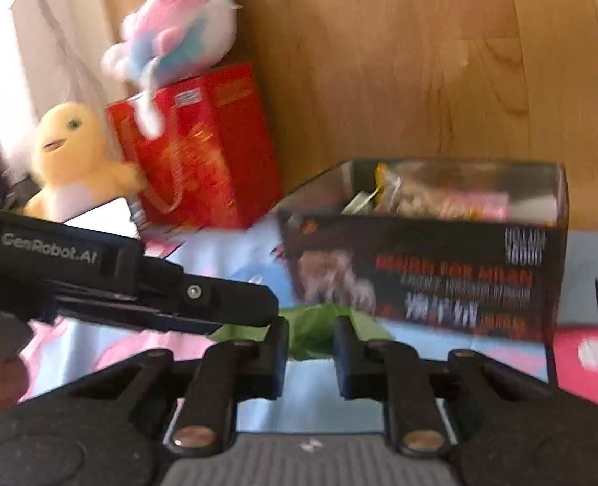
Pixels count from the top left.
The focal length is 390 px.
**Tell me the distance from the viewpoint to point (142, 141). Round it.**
It's 48 cm away.

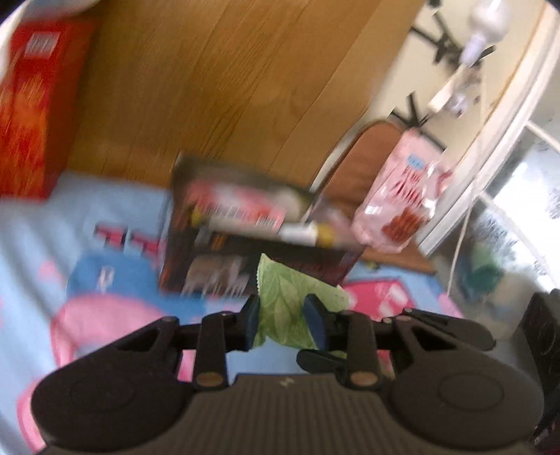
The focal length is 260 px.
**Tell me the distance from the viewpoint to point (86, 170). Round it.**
It's 28 cm away.

